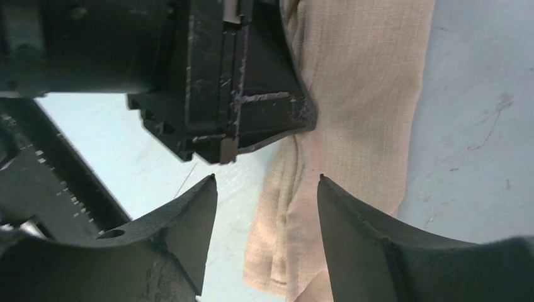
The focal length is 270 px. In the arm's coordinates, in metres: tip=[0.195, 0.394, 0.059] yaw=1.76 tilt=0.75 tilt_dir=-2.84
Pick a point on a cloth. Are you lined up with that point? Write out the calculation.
Cloth: at (360, 38)
Going straight down, the gripper lands at: (273, 165)
Error right in the picture ~ 0.052 m
Error up in the picture ~ 0.082 m
Picture right, in the arm's axes = (cos(yaw), sin(yaw)) = (cos(1.76), sin(1.76)) = (-0.188, 0.982)
Picture up, in the arm's axes = (-sin(yaw), cos(yaw)) = (-0.982, -0.188)
Move = error right * picture right + error up * picture up = 0.052 * (-0.188, 0.982) + 0.082 * (-0.982, -0.188) = (-0.090, 0.036) m
Goal = tip + move = (0.195, 0.394) + (-0.090, 0.036) = (0.105, 0.430) m
Distance to move = sqrt((-0.090)**2 + 0.036**2) = 0.097 m
Lined up (within 0.02 m)? 0.097 >= 0.02, so no
